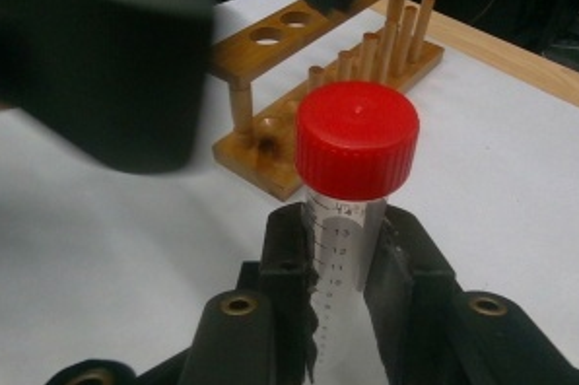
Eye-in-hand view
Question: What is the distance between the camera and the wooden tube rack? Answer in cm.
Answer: 35.0 cm

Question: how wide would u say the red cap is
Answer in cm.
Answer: 1.6 cm

